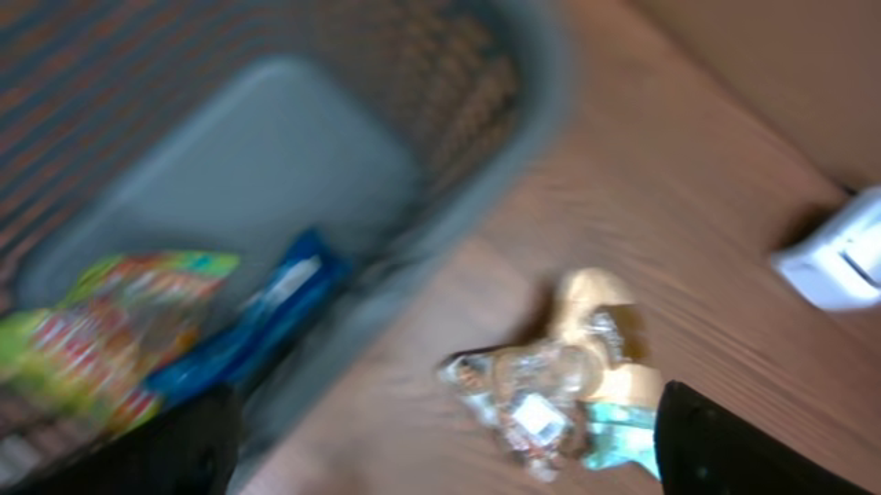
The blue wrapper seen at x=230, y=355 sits 0.366 metres from the gripper's fingertips.
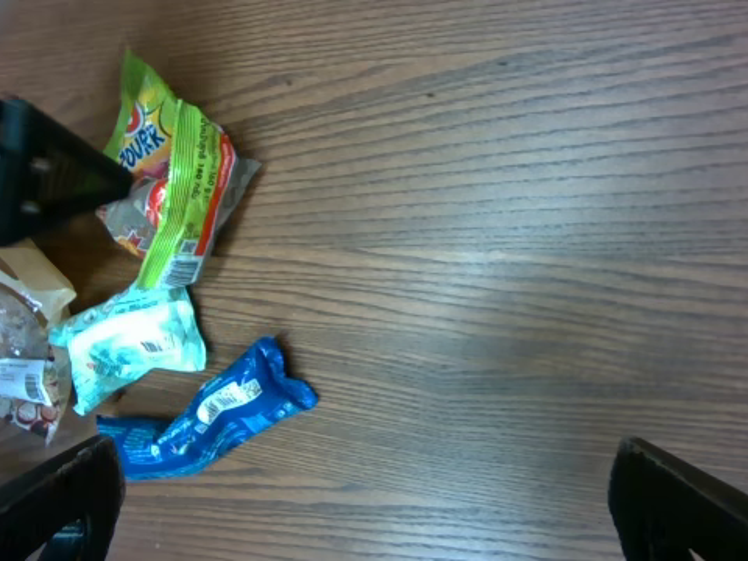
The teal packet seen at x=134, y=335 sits 0.310 metres from the gripper's fingertips.
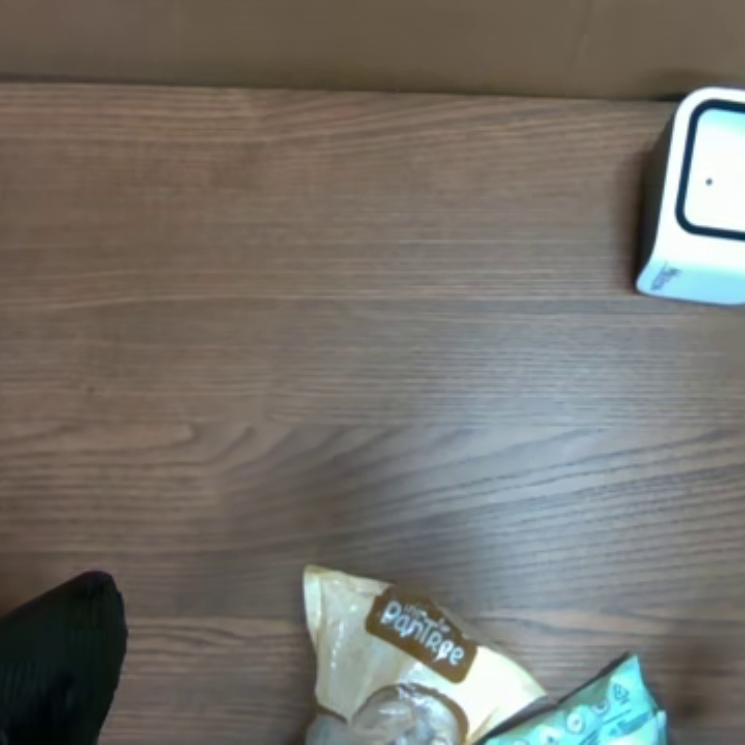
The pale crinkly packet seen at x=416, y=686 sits 0.320 metres from the gripper's fingertips.
